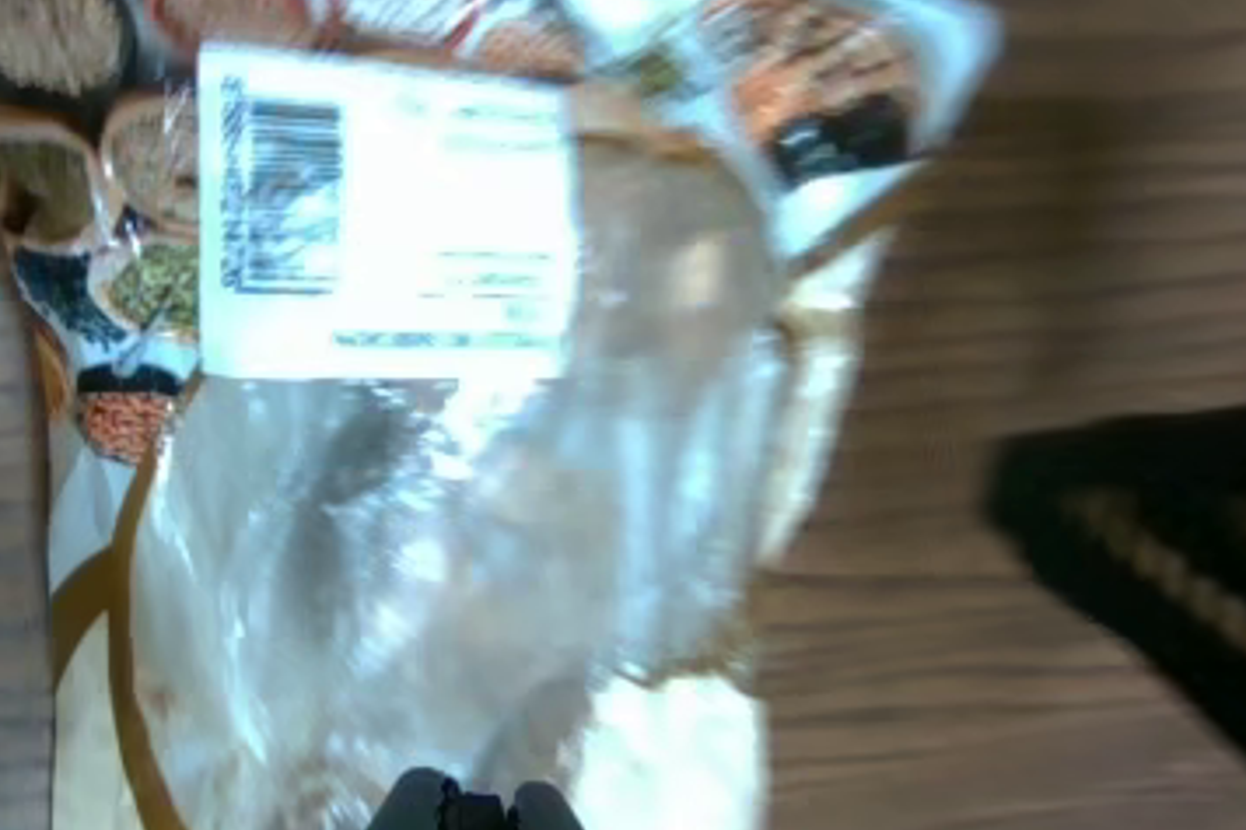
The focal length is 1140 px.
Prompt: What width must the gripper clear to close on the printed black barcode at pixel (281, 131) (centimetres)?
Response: 1.7 centimetres

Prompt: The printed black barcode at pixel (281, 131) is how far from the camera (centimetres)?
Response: 16.5 centimetres

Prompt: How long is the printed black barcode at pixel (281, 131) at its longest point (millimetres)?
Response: 27 millimetres

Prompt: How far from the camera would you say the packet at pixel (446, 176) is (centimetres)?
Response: 17.7 centimetres

